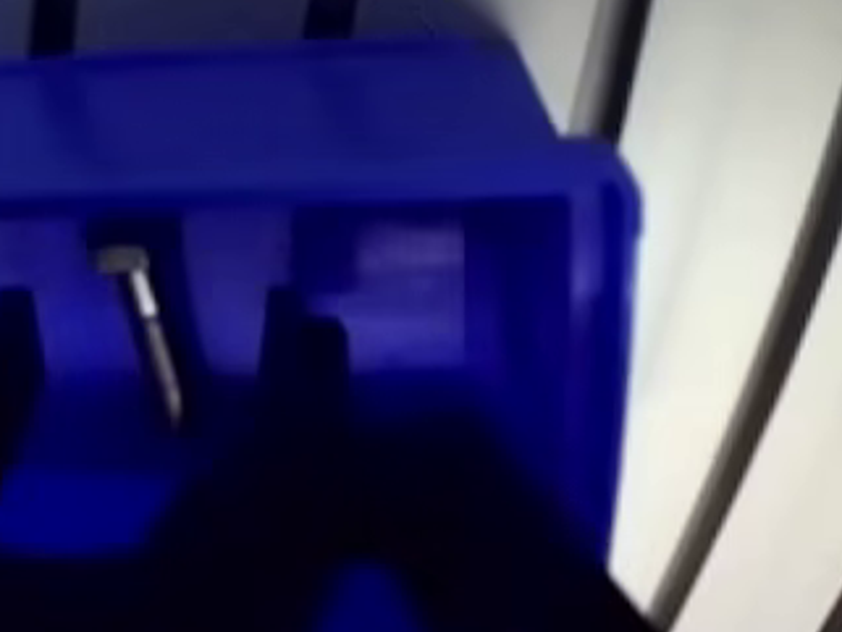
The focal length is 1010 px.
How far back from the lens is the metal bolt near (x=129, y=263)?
17.4 centimetres
